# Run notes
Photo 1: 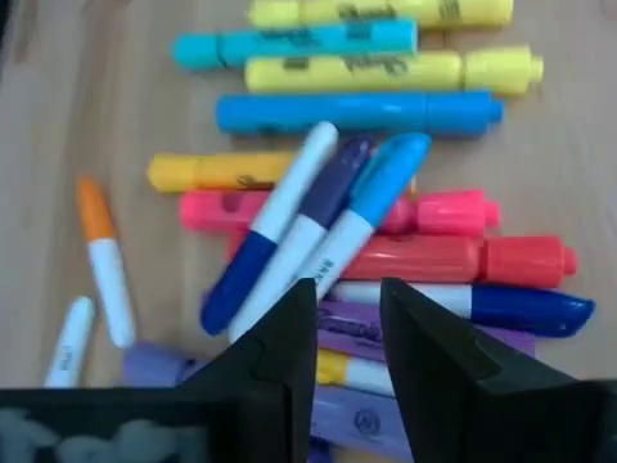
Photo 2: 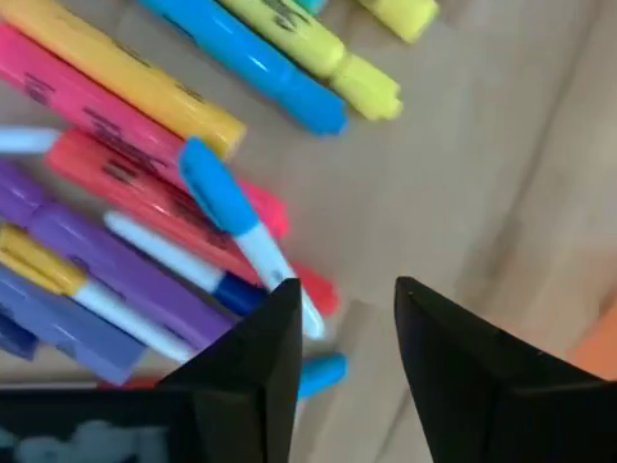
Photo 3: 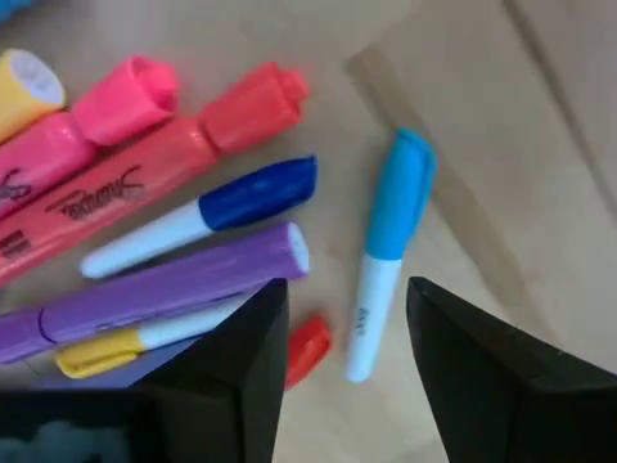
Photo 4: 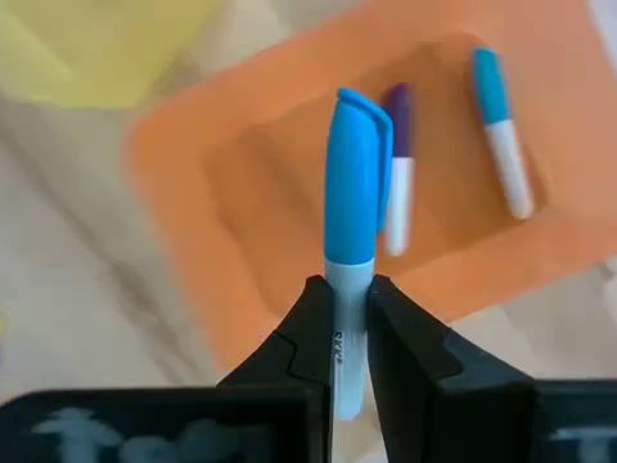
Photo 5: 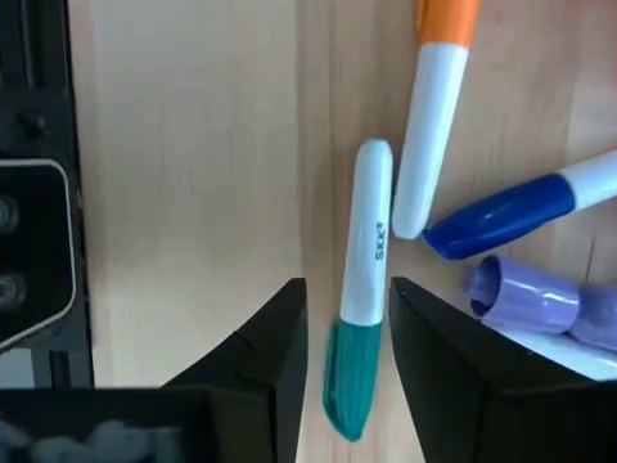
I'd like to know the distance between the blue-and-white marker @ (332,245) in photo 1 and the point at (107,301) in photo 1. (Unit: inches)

Roughly 4.3 inches

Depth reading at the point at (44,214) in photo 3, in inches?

Roughly 4.9 inches

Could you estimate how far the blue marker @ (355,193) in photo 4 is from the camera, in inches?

Roughly 3.6 inches

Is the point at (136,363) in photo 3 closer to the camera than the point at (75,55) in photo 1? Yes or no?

Yes

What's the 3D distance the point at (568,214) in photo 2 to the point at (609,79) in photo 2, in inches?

Roughly 2.6 inches

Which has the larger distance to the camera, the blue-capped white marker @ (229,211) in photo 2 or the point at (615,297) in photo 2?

The point at (615,297) in photo 2

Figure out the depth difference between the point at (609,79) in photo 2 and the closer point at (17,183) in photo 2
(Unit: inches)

Roughly 1.7 inches

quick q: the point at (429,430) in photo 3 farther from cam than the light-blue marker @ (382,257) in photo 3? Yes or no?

Yes

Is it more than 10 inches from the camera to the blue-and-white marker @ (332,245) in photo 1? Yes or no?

No

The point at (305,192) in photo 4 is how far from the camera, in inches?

Roughly 9.0 inches

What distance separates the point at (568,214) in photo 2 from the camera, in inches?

Roughly 7.9 inches

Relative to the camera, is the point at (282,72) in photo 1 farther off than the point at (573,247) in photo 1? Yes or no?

Yes

